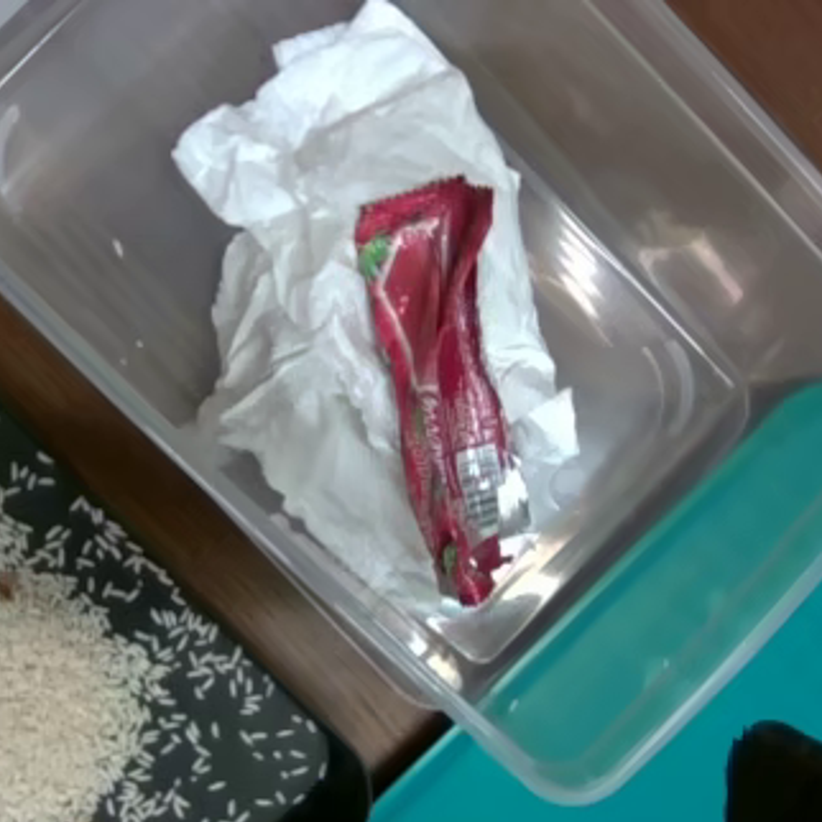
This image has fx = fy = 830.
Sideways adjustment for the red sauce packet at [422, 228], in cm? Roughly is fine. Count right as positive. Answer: 3
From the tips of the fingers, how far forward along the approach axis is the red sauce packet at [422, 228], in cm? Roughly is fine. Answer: 21
